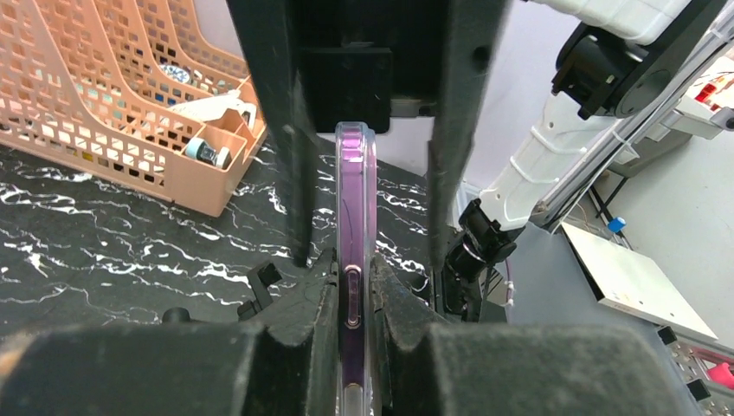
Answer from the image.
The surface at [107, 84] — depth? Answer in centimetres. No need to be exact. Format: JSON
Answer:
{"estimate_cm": 52}
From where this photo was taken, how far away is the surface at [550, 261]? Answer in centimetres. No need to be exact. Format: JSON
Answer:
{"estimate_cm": 78}
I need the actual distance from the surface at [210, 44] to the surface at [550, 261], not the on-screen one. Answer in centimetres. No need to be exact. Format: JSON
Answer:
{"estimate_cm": 81}
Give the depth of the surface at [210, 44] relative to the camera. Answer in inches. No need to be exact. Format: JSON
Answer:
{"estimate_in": 28}
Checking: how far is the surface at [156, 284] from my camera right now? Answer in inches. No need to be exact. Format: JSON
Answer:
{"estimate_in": 17}
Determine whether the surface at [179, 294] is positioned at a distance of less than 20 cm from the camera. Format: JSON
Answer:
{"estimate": false}
